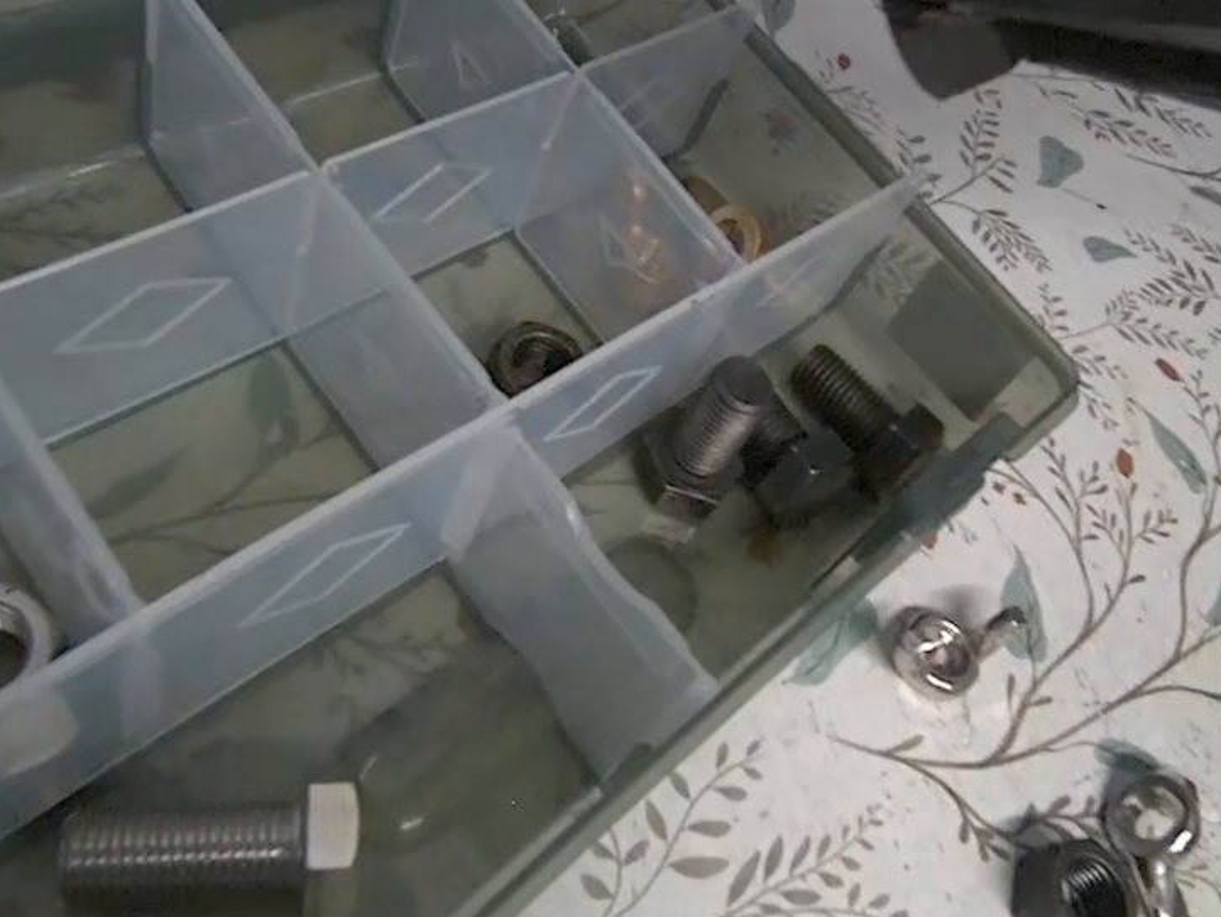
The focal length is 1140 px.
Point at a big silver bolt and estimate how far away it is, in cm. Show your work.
Pixel: (137, 862)
Edges: (61, 833), (357, 859)
Span in pixels = √((357 - 61)² + (859 - 833)²) = 297 px
Actual span ≈ 5.0 cm
Distance from the camera = focal length × actual span / span in pixels = 1140 × 5.0 / 297 = 19.2 cm
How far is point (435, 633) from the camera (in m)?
0.25
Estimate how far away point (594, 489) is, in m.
0.28
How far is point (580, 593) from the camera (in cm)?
21.4
